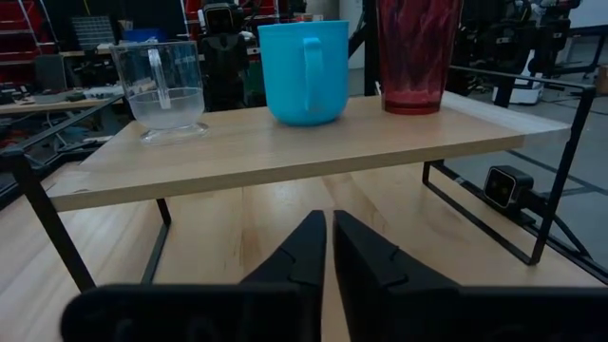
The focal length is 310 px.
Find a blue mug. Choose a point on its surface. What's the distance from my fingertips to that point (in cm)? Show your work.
Where the fingertips would meet: at (334, 227), depth ≈ 11.0 cm
Blue mug: at (305, 47), depth ≈ 24.7 cm
Ahead = object depth − fingertip depth = 24.7 − 11.0 = 13.7 cm
Right of the fingertips ≈ -1.1 cm
Down from the fingertips ≈ -12.1 cm
Distance = √(ahead² + right² + down²) = √(13.7² + (-1.1)² + (-12.1)²) = 18.3 cm
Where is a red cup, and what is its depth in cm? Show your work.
Position in the image: (416, 22)
Opposite edges: (380, 57), (450, 57)
Size in pixels = 450 − 380 = 70 px
True size ≈ 7.0 cm
Distance = focal length × true size / size in pixels = 310 × 7.0 / 70 = 31.0 cm
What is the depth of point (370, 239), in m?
0.080
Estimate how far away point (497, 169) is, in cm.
42.9
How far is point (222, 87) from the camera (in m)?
0.671
